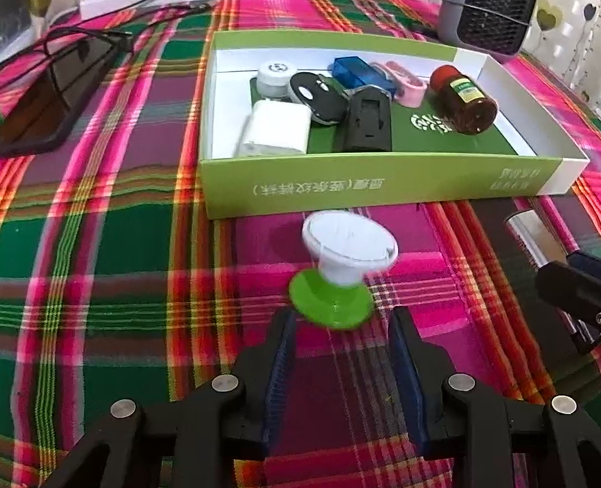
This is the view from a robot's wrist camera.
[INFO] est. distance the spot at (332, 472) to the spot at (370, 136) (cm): 15.3
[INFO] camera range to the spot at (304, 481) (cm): 9.8
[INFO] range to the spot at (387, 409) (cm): 11.4
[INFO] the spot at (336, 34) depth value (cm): 22.3
